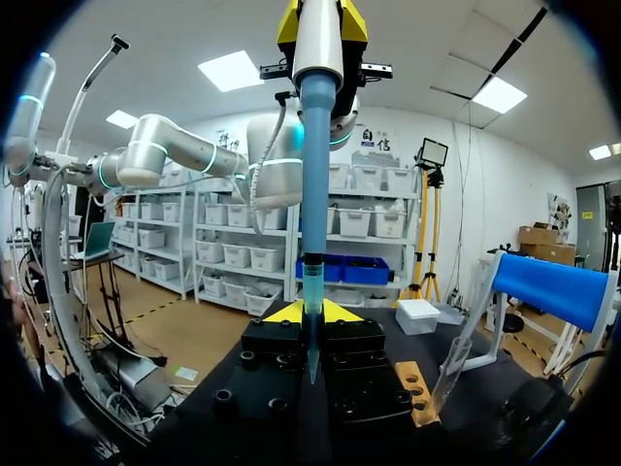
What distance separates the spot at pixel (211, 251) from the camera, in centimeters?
around 200.1 cm
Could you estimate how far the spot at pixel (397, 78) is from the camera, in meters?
around 1.631 m
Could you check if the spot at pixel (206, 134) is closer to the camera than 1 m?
no
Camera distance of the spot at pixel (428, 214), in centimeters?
around 216.3 cm
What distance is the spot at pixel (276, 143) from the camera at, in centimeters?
around 33.2 cm
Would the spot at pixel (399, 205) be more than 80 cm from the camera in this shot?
yes
